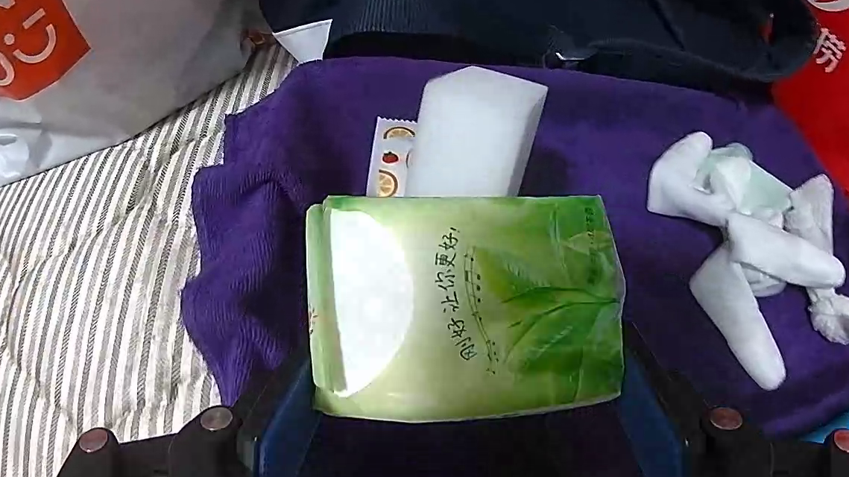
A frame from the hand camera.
[request] Should a rope on the purple towel located at column 259, row 203 be pulled leftwards to centre it in the frame? Answer in JSON.
[reply] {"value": "no"}
[request] In top-left-origin pixel coordinates, is the y of the white block located at column 478, row 118 minus the y of the green tissue pack positive or negative? Answer in JSON.
[reply] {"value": "negative"}
[request] Suppose the photo fades out column by column, beginning on the left. Is the purple towel located at column 259, row 203 gone before the middle of the picture? Answer in JSON.
[reply] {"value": "yes"}
